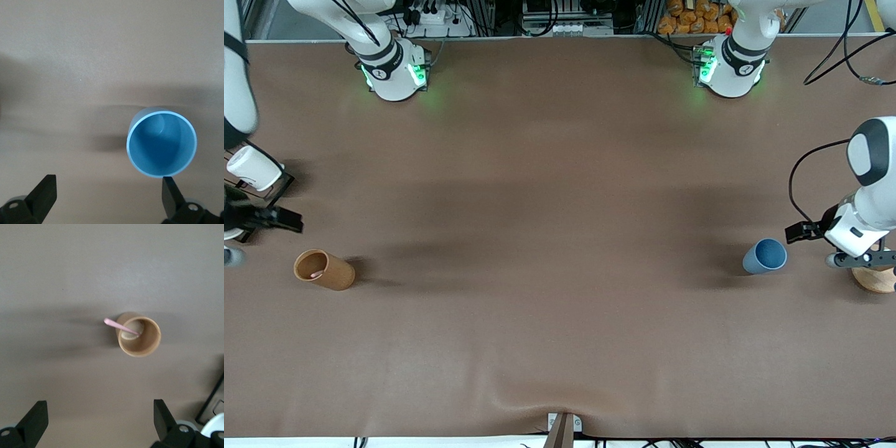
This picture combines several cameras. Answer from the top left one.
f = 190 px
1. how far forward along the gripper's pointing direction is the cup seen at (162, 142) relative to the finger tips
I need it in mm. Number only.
129
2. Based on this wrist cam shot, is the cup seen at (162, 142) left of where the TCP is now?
No
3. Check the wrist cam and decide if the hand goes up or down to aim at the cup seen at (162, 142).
up
